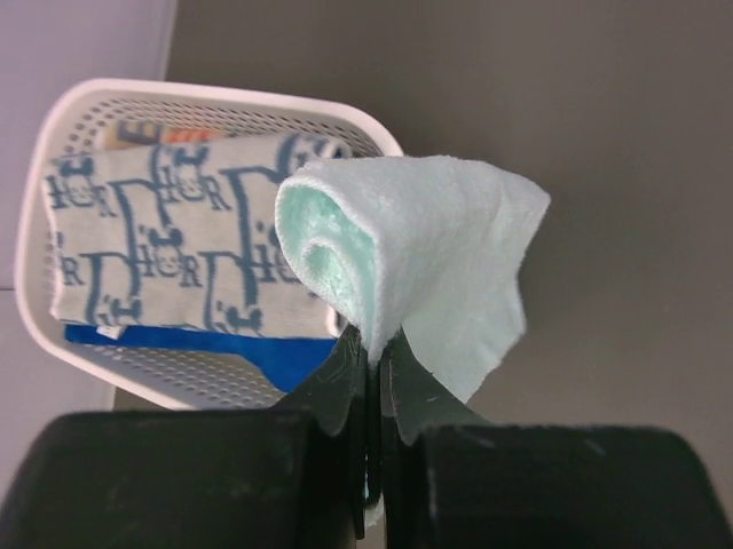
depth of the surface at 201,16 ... 0.44 metres
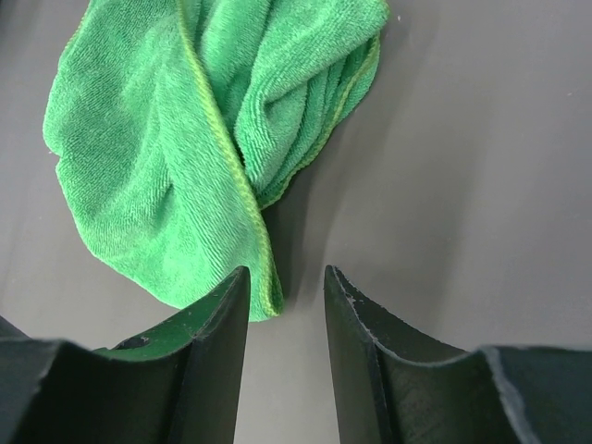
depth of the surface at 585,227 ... 0.13 metres
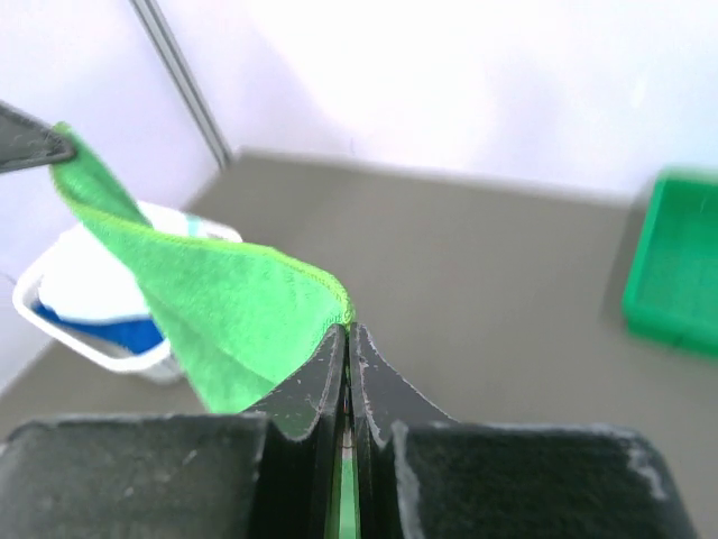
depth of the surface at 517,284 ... 0.58 metres
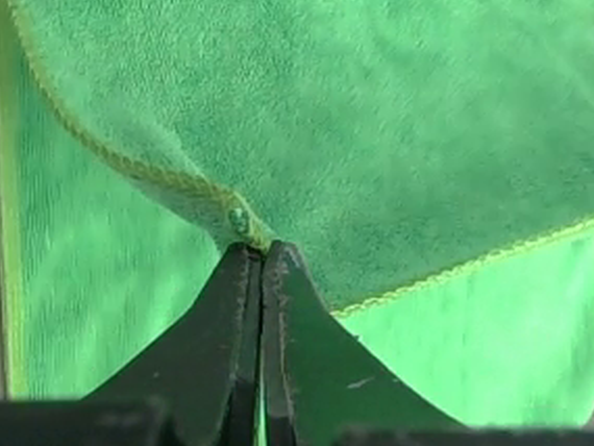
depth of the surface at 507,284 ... 0.36 metres
